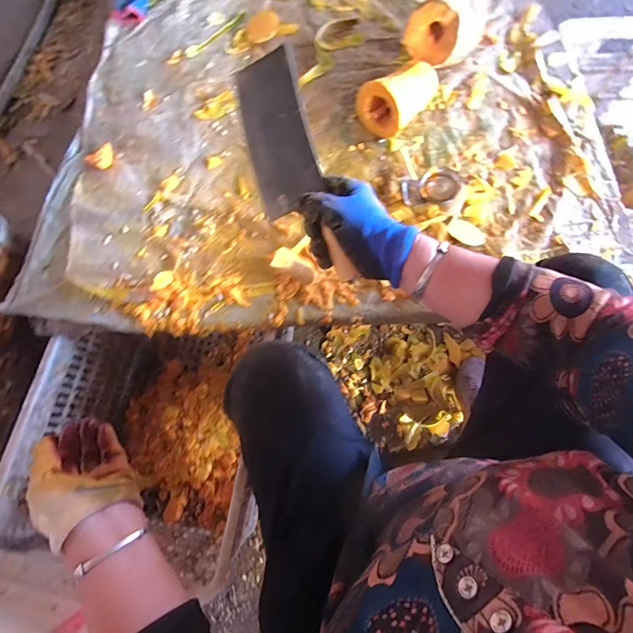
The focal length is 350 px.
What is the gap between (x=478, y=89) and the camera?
704 millimetres

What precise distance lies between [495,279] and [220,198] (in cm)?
48.8

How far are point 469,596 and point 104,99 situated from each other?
92.3 cm

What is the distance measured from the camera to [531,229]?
60.0 cm

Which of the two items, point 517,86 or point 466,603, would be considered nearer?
point 466,603

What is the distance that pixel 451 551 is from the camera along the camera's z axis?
223mm

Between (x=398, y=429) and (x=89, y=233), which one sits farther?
(x=398, y=429)

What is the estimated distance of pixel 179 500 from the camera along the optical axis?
0.751 m

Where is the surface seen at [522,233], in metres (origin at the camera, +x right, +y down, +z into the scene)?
(0.349, -0.141, 0.598)

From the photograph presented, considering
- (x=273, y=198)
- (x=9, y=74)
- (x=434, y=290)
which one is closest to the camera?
(x=434, y=290)

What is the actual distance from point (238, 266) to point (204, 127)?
30.5 cm

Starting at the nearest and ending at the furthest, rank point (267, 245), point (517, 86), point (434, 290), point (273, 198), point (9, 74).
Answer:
point (434, 290)
point (273, 198)
point (267, 245)
point (517, 86)
point (9, 74)

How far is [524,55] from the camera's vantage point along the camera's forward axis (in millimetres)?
726

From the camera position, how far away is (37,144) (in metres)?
1.048

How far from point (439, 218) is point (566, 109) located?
0.401 meters

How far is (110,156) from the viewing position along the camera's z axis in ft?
2.138

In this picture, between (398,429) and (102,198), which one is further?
(398,429)

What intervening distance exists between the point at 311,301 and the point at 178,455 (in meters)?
0.443

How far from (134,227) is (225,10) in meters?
0.559

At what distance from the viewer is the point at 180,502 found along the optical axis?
2.461 feet

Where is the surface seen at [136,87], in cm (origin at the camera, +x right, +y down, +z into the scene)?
(-36.2, -46.0, 71.1)

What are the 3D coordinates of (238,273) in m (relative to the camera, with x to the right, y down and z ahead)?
(-0.129, -0.071, 0.585)

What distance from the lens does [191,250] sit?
0.600m
